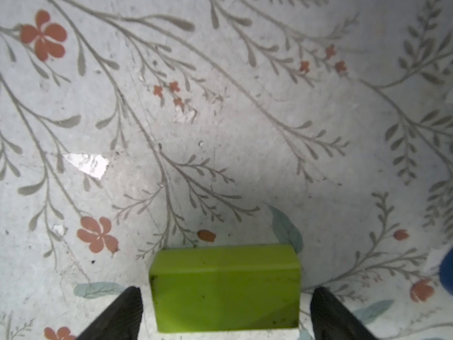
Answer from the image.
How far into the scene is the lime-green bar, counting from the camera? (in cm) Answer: Depth: 8.7 cm.
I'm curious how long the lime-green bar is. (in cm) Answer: Around 5.9 cm long.
